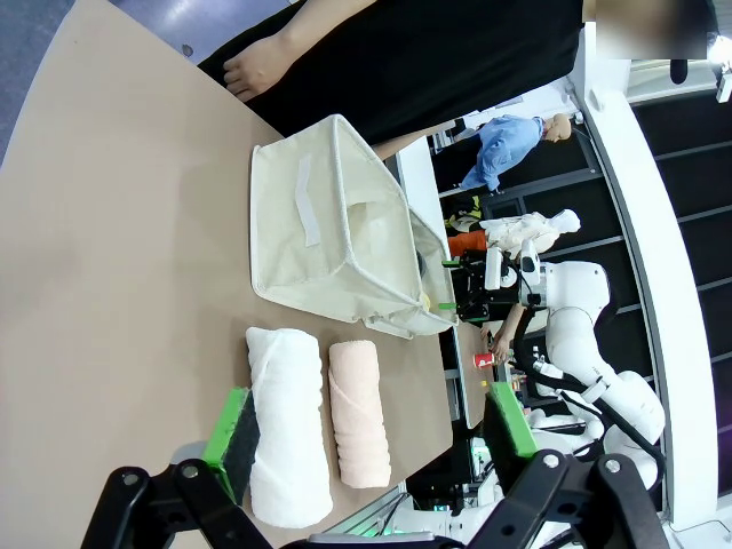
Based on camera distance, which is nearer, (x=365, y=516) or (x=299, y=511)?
(x=299, y=511)

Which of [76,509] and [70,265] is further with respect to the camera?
[70,265]

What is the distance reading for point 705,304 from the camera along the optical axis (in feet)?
9.765

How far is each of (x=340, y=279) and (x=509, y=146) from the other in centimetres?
211.3

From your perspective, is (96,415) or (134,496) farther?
(96,415)

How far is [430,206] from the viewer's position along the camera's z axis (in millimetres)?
1625

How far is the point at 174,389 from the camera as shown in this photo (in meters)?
0.341

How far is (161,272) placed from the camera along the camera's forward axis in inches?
14.14

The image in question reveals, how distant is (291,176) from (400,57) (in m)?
0.274

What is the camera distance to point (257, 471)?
0.369 metres

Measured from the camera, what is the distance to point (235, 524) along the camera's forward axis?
0.077 metres

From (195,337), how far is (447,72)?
537 millimetres

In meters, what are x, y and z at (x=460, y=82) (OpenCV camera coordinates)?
(0.159, -0.326, 0.615)

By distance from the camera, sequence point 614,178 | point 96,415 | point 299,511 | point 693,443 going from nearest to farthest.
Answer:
point 96,415 → point 299,511 → point 693,443 → point 614,178

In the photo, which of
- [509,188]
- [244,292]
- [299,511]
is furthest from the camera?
[509,188]

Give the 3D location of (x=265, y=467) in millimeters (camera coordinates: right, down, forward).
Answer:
(-95, 180, 366)

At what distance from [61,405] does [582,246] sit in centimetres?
430.8

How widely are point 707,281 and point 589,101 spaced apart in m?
2.280

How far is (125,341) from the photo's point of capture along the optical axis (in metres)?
0.305

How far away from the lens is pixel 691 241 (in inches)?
123.86

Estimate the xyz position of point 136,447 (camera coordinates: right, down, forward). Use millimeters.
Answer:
(-186, 136, 285)

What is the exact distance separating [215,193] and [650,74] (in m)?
4.935

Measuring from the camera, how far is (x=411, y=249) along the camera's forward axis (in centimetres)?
71.4
